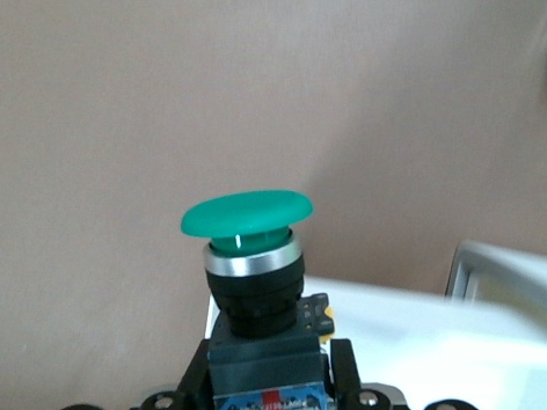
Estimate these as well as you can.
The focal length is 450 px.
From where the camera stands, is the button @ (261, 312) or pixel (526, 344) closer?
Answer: The button @ (261, 312).
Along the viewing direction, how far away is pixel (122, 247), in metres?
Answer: 0.303 m.
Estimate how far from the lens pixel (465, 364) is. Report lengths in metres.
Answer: 0.260 m.
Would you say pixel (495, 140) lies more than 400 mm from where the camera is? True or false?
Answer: False.
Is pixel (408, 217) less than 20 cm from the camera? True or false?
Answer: False.
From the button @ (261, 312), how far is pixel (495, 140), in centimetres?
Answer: 22.1 cm.
